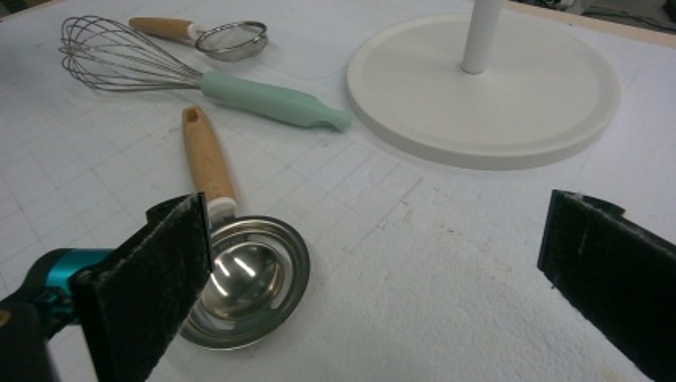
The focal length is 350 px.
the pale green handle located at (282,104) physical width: 0.9 inches
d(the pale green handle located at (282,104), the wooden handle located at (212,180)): 3.3 inches
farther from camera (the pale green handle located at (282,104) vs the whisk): the whisk
